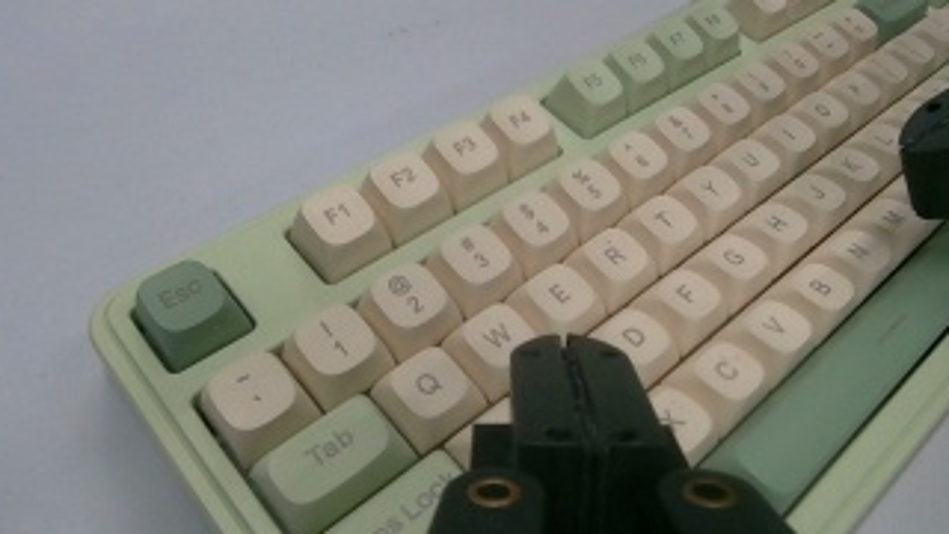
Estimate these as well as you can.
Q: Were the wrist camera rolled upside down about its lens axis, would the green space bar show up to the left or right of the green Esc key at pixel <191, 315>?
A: left
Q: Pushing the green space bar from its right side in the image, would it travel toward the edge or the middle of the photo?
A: the middle
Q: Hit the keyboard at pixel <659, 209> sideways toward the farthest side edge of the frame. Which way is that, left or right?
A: left
